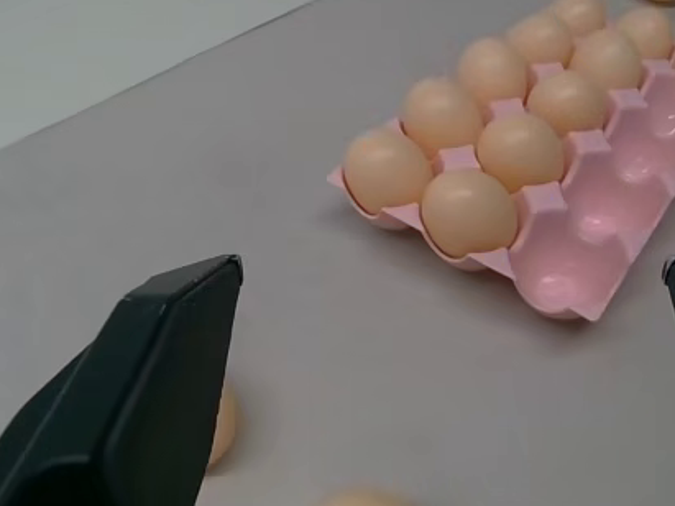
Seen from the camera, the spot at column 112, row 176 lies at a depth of 34 centimeters.
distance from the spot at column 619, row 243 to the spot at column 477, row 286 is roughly 6 centimeters
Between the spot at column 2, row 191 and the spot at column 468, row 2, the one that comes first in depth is the spot at column 2, row 191.
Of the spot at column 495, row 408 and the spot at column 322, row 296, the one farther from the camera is the spot at column 322, row 296.
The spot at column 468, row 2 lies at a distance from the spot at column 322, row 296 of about 29 centimeters.
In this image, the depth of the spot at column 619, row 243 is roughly 25 centimeters.
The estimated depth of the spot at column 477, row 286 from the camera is 28 centimeters.
